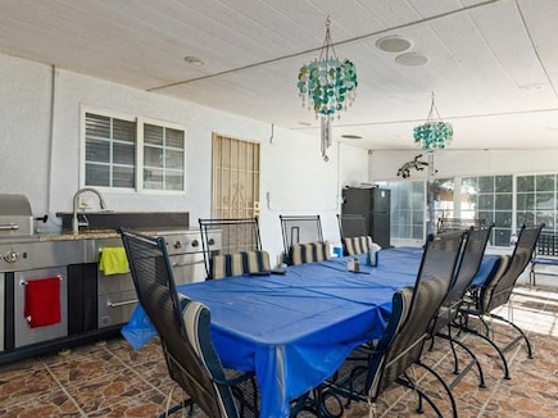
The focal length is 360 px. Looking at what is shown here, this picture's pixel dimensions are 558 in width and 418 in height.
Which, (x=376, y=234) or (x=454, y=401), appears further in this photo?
(x=376, y=234)

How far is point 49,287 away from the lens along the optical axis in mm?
2940

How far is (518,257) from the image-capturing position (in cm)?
311

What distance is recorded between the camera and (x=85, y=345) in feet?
10.8

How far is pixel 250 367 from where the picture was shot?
143cm

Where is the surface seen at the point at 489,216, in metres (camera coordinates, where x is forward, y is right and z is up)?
(6.55, 3.88, -0.13)

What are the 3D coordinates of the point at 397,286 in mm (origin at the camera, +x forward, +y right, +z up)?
(2244, 743, -488)

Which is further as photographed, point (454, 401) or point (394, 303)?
point (454, 401)

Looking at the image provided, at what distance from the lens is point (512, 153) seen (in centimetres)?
629

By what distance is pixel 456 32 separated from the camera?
8.16 feet

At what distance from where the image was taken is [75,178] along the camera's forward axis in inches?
148

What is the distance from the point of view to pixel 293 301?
1.91m

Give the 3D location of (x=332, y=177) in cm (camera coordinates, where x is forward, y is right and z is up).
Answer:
(701, 105, 60)

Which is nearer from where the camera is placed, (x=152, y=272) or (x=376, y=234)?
(x=152, y=272)

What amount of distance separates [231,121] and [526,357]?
435 centimetres

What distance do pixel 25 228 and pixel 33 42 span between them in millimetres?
1502

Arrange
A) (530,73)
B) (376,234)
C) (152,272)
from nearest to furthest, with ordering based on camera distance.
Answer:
1. (152,272)
2. (530,73)
3. (376,234)

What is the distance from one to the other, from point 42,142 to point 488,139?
5961mm

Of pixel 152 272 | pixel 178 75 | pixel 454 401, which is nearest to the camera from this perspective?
pixel 152 272

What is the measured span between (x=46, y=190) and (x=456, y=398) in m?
3.91

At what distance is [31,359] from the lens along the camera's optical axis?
3.03 m

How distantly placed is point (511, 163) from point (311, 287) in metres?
5.80

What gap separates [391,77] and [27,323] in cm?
372
